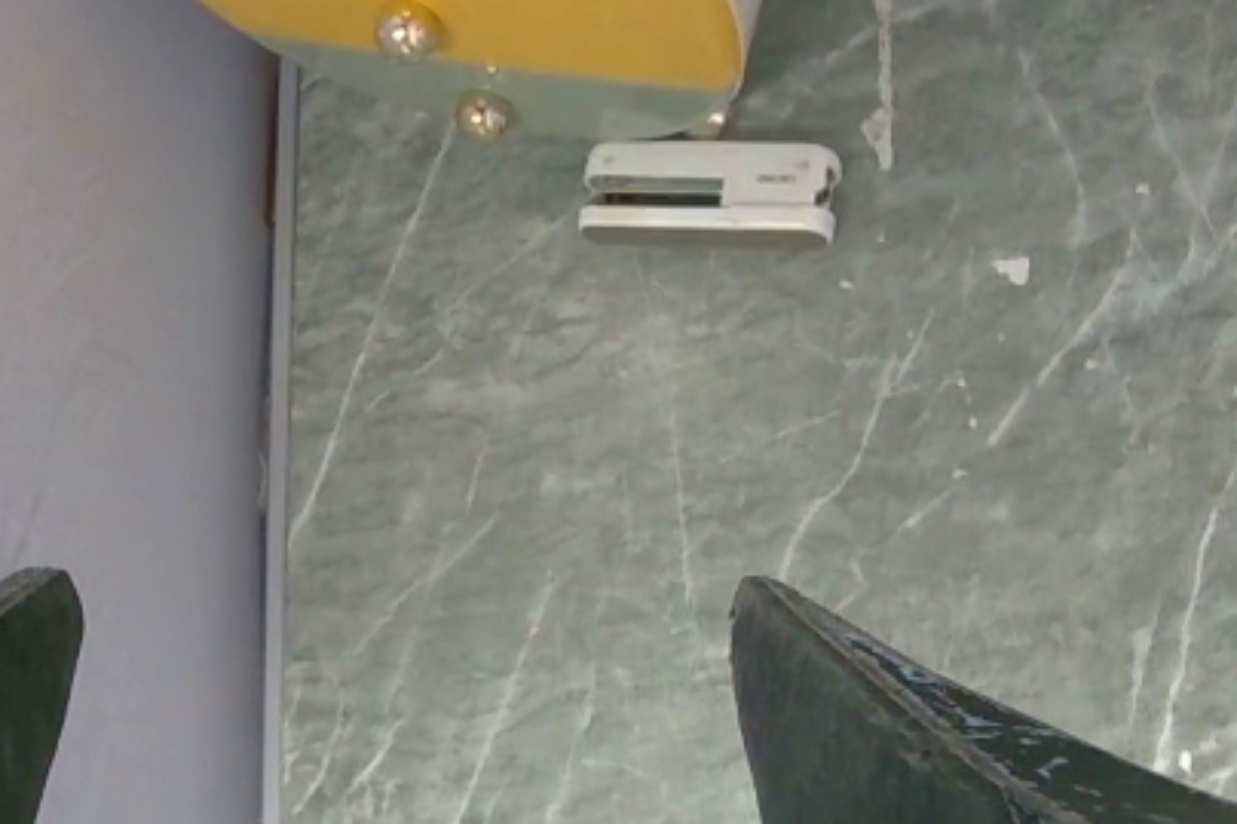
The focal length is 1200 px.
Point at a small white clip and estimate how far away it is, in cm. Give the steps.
Position in the image: (656, 191)
Edge pixels: (590, 190), (831, 195)
Size in pixels = sqrt((831 - 590)**2 + (195 - 190)**2) = 241 px
Real size ~ 10.1 cm
Distance from the camera = focal length * real size / size in pixels = 1200 * 10.1 / 241 = 50.3 cm
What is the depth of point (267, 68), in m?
0.647
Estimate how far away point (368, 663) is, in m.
0.551
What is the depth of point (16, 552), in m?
0.455
